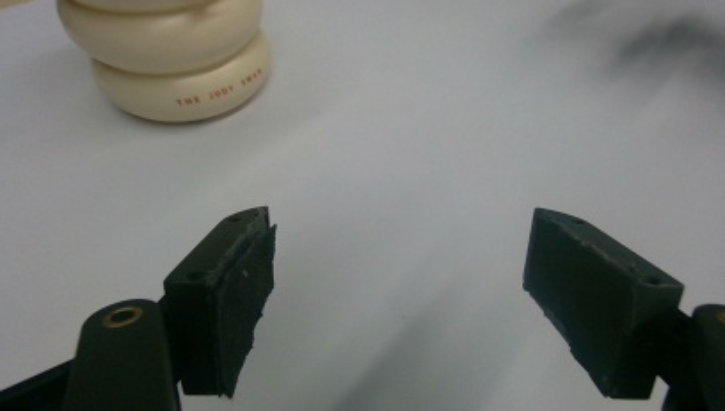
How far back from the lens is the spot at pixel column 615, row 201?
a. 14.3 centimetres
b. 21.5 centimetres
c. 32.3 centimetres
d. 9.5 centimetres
b. 21.5 centimetres
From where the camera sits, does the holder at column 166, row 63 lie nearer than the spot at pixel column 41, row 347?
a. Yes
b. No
b. No
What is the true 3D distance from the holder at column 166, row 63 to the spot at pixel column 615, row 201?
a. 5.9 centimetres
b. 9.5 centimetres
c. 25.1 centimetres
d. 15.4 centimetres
c. 25.1 centimetres
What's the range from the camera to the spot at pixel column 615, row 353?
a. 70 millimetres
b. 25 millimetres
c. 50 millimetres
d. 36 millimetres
a. 70 millimetres
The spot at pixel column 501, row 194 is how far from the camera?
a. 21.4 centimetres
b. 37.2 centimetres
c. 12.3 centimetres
a. 21.4 centimetres
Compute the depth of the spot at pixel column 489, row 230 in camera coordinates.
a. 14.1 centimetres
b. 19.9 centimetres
b. 19.9 centimetres
